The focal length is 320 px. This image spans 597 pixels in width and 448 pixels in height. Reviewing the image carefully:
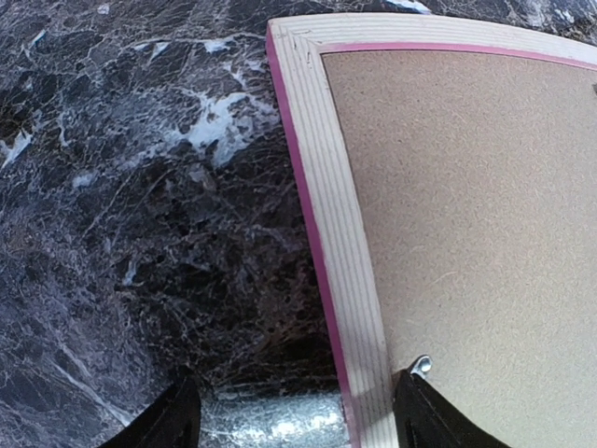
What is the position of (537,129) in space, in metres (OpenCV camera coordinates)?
(0.123, -0.048, 0.121)

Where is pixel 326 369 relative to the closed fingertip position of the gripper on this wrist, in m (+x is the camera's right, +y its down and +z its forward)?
(0.011, 0.000, 0.019)

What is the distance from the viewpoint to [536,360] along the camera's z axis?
11.6 centimetres

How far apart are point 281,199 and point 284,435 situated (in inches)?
3.64

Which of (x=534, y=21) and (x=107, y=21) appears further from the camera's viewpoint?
(x=534, y=21)

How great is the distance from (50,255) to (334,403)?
126 mm

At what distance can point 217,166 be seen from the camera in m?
0.109

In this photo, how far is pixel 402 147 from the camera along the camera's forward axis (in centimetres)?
11.3

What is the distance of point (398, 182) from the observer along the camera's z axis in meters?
0.112

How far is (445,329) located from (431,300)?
0.015 metres

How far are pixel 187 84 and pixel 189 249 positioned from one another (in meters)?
0.061

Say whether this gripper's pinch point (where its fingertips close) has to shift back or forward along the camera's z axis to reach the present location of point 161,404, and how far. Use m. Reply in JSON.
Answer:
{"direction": "back", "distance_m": 0.021}

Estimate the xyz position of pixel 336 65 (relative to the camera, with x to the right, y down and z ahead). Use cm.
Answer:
(1.8, -6.1, 11.2)

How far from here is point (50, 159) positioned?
102 mm

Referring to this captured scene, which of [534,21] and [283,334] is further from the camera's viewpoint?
[534,21]

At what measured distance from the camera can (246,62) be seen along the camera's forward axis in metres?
0.111

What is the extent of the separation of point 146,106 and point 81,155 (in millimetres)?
32

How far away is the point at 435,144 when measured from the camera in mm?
115

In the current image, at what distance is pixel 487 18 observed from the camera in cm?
12.6

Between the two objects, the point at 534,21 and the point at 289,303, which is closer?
the point at 289,303

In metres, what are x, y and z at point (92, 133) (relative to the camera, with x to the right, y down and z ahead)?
(-0.076, -0.036, 0.104)

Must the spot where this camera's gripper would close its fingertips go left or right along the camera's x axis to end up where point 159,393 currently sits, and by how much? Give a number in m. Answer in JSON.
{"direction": "left", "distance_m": 0.053}

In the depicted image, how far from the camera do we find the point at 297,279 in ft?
0.364

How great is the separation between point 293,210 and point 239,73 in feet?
0.183

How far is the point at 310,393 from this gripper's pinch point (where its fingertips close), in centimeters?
2.1
